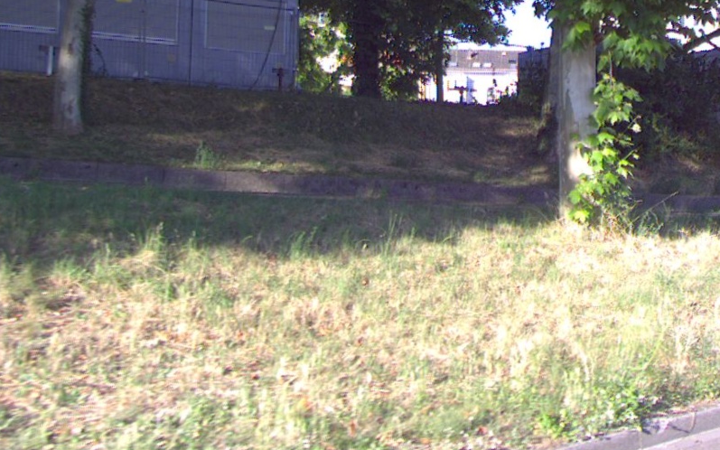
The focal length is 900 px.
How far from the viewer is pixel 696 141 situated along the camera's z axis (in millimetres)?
22656

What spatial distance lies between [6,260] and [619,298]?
5.21m

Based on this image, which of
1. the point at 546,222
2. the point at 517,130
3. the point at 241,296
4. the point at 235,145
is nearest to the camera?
the point at 241,296

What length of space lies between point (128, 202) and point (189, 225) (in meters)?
0.90

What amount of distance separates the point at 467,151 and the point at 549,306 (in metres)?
12.2

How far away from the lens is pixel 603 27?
1013cm

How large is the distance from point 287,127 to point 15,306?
457 inches

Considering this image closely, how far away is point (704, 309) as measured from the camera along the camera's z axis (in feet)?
24.7

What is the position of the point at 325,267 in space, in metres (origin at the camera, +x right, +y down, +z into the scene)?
(-0.31, 0.38, 8.48)

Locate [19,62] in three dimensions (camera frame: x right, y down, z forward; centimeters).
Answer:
(-701, -326, 1915)

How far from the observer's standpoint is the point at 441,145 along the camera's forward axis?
19.6 meters

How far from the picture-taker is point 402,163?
59.0ft

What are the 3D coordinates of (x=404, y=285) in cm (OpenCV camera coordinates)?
(41, 52, 802)

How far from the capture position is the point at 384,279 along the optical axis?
8.37 m

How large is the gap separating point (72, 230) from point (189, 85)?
10858mm

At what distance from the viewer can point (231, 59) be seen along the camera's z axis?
20.7 m

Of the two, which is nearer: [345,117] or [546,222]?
[546,222]

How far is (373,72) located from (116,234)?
1403 centimetres

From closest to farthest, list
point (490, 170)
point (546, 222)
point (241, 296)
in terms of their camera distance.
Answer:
point (241, 296) < point (546, 222) < point (490, 170)

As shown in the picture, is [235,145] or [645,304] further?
[235,145]

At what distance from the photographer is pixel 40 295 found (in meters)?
7.18

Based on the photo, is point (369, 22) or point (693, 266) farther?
point (369, 22)

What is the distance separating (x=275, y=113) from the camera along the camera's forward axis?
18.8 metres
